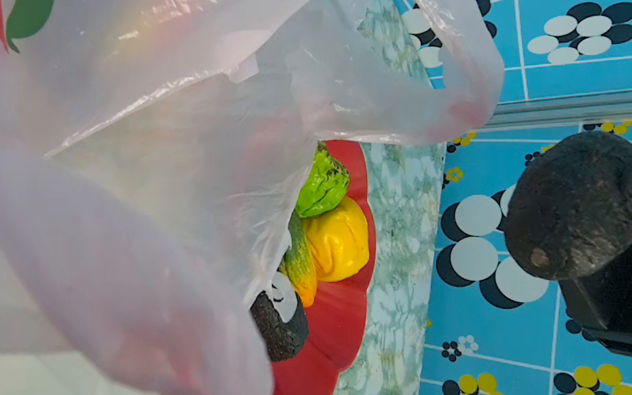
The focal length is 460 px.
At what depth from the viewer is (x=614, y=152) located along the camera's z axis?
0.235 m

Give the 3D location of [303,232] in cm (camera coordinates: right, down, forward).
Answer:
(-1.3, 2.6, 39.2)

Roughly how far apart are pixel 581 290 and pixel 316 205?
0.622 feet

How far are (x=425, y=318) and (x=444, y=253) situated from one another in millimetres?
143

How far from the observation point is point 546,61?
841 mm

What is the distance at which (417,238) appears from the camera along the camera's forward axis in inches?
31.54

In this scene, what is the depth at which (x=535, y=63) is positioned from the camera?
85.0cm

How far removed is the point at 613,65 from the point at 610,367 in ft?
1.424

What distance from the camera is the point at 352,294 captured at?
19.23 inches

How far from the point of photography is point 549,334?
81.8cm

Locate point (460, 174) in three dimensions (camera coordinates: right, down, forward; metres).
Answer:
(0.273, -0.045, 0.978)

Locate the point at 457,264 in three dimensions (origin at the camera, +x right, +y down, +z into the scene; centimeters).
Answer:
(24.8, 11.3, 91.4)

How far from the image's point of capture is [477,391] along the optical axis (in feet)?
2.712

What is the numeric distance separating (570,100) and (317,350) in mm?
698

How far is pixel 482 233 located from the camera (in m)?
0.919

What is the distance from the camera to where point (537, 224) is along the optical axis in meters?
0.237
